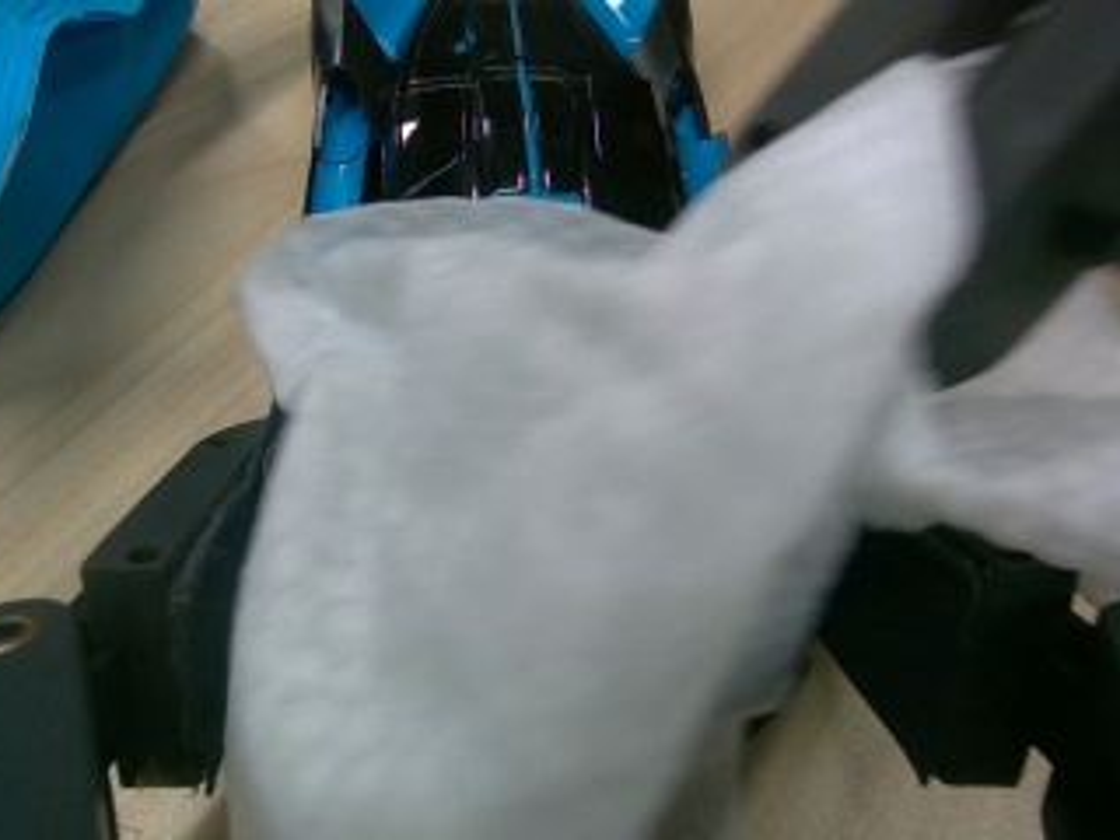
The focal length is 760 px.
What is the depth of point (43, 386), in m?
0.119
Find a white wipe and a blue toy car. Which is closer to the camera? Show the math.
White wipe: at (610, 411), depth ≈ 6.5 cm
Blue toy car: at (488, 96), depth ≈ 10.4 cm
Compare the depths: 6.5 < 10.4
Closer: white wipe
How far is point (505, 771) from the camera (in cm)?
6.4
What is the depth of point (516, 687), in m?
0.064
